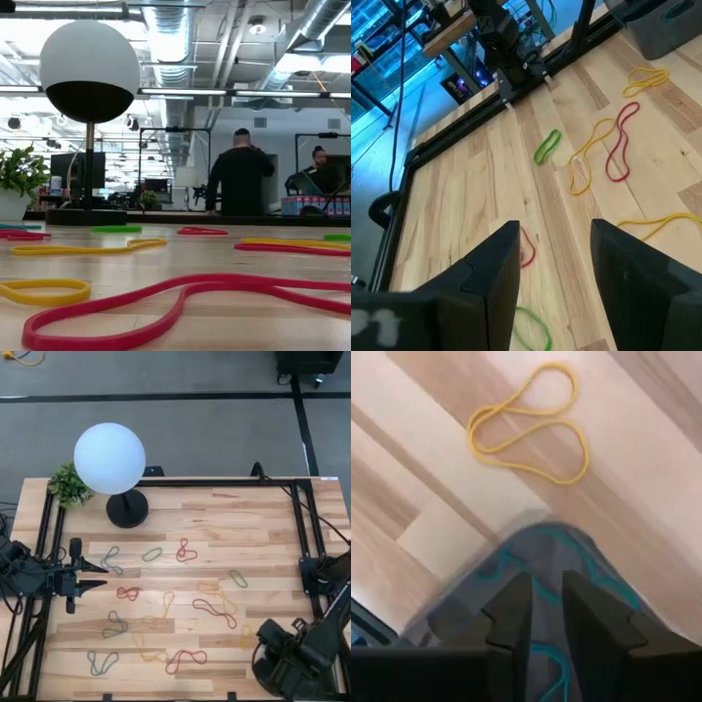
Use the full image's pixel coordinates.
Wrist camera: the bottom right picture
Input: Quick one: fingertip distance to the grey bin located at x=544, y=561? No need to be exact. Don't use digits.
Output: eleven centimetres
